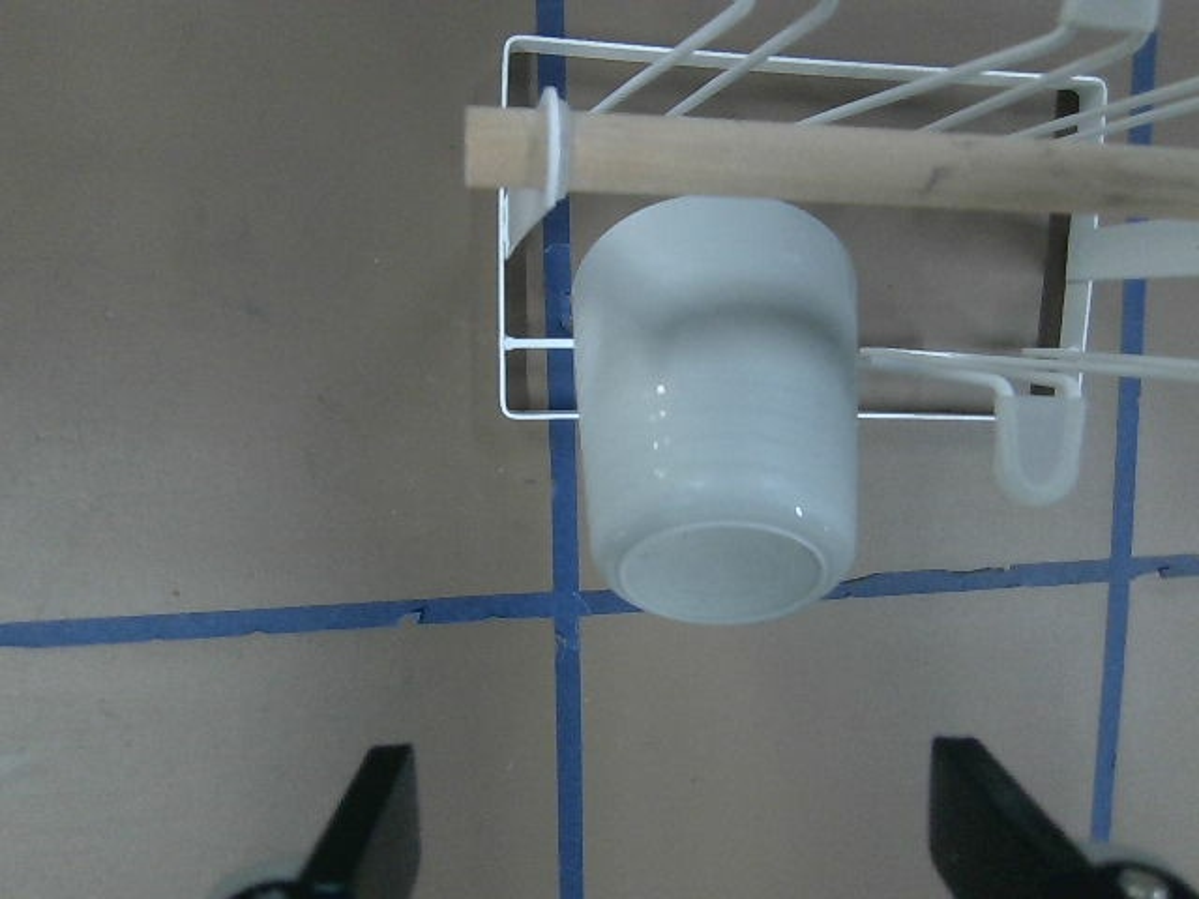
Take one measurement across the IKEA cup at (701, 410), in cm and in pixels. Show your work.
Physical size ≈ 6.3 cm
Edges: (579, 410), (855, 410)
Size in the image = 855 - 579 = 276 px
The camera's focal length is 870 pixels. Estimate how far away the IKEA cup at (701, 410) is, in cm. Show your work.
Distance from the camera = focal length · physical size / size in the image = 870 · 6.3 / 276 = 19.9 cm
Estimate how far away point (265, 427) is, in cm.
31.4
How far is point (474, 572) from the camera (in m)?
0.33
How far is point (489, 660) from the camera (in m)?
0.34
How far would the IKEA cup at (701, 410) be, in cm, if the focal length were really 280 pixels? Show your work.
Distance from the camera = focal length · physical size / size in the image = 280 · 6.3 / 276 = 6.4 cm
